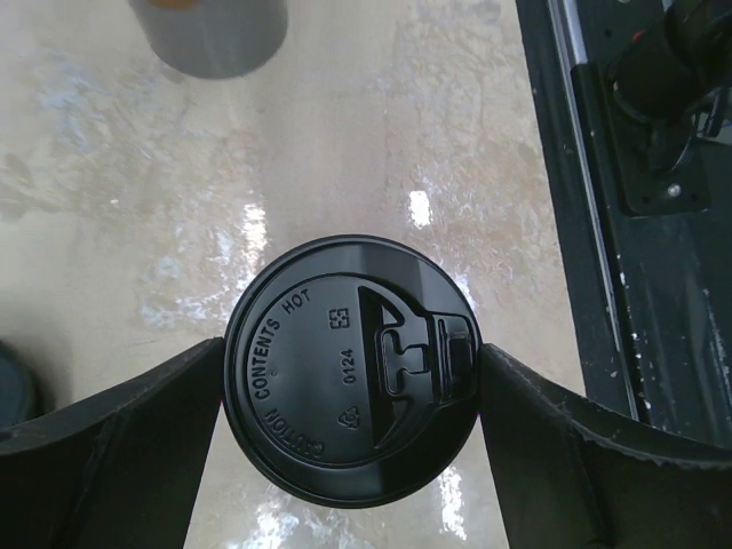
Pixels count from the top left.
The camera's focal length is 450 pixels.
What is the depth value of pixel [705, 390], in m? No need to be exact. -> Close to 0.31 m.
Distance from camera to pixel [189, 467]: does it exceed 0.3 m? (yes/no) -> no
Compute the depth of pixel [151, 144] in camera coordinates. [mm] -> It's roughly 307 mm from the lens.
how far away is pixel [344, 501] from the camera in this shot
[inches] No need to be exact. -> Estimated at 5 in.
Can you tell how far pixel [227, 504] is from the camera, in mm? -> 270 mm from the camera.
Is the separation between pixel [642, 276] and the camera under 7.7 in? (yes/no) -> no
